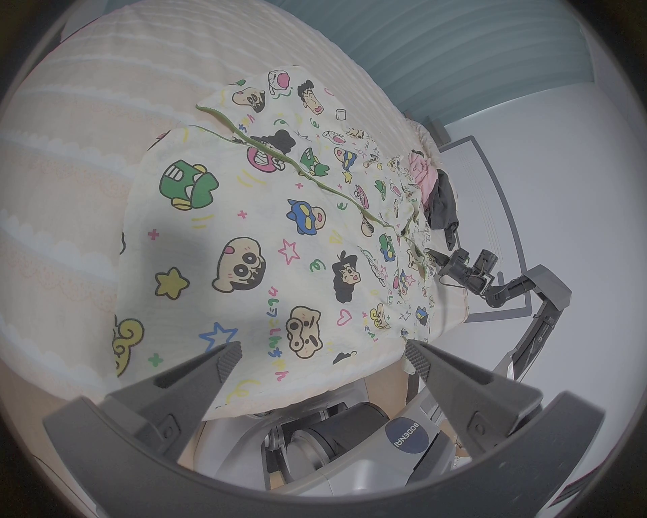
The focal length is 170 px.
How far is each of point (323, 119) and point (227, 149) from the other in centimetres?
20.1

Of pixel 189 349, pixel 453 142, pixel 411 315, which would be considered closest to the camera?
pixel 189 349

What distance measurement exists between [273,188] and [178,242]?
10.0cm

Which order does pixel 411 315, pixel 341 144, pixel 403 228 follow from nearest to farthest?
pixel 341 144
pixel 411 315
pixel 403 228

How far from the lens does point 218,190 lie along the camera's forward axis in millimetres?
129

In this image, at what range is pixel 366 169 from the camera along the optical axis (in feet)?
1.041

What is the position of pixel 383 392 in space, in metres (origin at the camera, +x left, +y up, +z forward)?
(-0.403, -0.888, 0.957)

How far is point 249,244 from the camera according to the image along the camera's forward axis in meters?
0.140

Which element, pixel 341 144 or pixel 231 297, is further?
pixel 341 144

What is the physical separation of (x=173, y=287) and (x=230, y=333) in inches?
2.08

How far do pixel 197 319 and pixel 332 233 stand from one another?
163 millimetres

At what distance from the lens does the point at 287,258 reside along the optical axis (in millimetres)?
163

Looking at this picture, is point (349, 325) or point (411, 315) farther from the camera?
point (411, 315)

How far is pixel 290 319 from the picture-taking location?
15.1 centimetres

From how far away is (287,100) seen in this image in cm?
19.5

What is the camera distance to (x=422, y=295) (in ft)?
1.202

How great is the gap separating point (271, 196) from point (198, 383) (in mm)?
156

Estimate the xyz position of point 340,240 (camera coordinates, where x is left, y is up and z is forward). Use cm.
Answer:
(-2.2, 2.2, 21.7)

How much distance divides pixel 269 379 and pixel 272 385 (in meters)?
0.012

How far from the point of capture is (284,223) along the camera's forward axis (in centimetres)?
16.7

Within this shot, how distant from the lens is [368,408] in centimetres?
29.2

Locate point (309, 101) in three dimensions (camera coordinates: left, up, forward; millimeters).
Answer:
(21, 258, 225)

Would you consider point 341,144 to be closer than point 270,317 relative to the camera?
No
